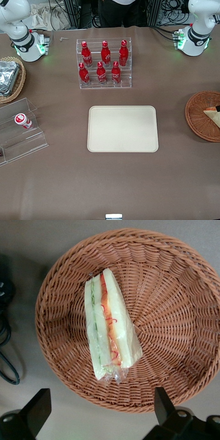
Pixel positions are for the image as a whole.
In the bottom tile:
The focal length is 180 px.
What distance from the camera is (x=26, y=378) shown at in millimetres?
412

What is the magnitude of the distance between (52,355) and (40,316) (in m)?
0.073

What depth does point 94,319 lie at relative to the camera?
0.761ft

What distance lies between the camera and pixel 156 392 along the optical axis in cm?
13.9

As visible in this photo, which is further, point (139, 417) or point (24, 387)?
point (24, 387)

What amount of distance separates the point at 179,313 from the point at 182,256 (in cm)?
9.3

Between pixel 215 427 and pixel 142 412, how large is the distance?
0.803ft

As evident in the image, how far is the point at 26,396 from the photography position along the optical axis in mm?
433

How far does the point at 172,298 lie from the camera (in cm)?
26.6

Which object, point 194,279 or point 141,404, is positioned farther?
point 141,404

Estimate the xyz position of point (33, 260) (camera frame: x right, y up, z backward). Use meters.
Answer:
(-0.126, 0.115, -0.308)

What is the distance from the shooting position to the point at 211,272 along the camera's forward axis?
0.687 feet

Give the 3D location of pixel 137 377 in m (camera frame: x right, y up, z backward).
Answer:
(0.053, -0.092, -0.337)

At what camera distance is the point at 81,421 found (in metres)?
0.433

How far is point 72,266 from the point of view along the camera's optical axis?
0.828ft

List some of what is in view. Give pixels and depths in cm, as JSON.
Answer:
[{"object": "round reddish-brown wicker basket", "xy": [179, 312], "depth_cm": 27.1}, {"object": "sandwich", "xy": [108, 328], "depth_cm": 21.8}]

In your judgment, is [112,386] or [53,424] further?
[53,424]

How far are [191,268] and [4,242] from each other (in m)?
0.295
